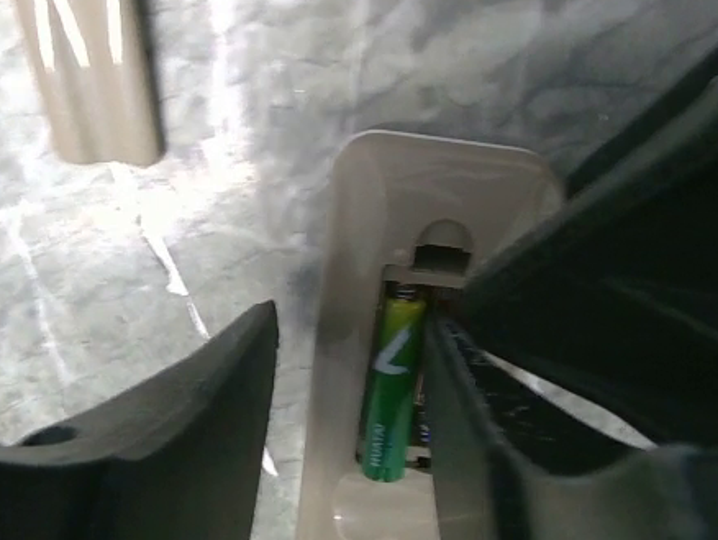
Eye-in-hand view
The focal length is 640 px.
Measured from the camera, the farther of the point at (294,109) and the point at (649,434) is the point at (294,109).
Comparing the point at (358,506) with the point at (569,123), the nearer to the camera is the point at (569,123).
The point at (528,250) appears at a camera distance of 0.096 m.
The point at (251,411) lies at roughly 0.120 m from the camera.
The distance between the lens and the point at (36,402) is 0.183 m.
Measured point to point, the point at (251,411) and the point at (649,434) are 0.068 m apart.
